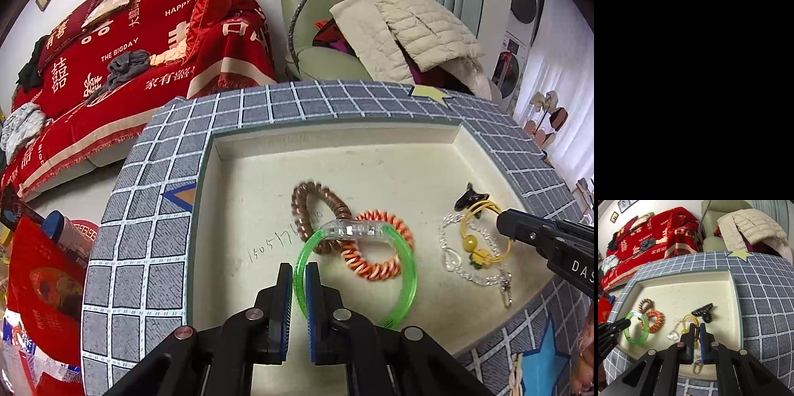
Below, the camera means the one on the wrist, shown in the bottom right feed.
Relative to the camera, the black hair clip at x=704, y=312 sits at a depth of 158 millimeters.
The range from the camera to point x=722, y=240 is 556 millimeters.
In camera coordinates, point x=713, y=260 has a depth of 296 millimeters.
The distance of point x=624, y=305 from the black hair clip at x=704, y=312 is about 231 millimeters.
